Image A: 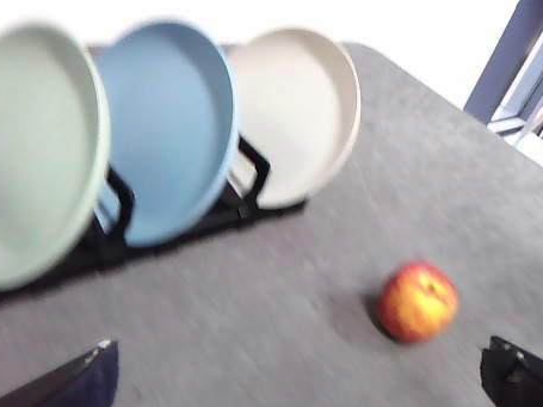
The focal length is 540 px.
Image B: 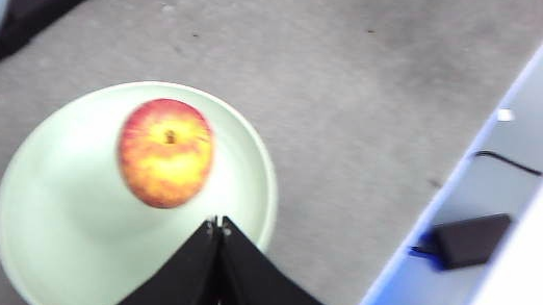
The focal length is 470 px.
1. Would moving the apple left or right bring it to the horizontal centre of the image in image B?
right
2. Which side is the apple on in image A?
right
